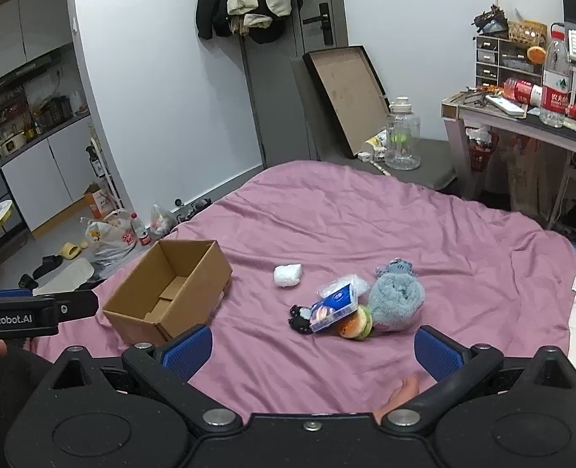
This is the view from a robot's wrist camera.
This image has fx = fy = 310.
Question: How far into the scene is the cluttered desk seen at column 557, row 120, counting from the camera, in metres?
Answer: The camera is 0.451 m from the cluttered desk seen at column 557, row 120.

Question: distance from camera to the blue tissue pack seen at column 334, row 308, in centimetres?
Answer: About 41.3 cm from the camera.

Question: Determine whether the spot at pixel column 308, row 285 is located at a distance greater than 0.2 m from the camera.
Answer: Yes.

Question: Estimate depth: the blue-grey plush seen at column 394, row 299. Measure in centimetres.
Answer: Estimated at 40.6 cm.

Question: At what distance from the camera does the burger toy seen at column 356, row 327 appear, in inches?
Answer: The burger toy seen at column 356, row 327 sits about 15.9 in away.

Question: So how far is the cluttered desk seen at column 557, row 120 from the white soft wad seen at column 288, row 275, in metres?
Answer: About 0.652 m, straight-line.

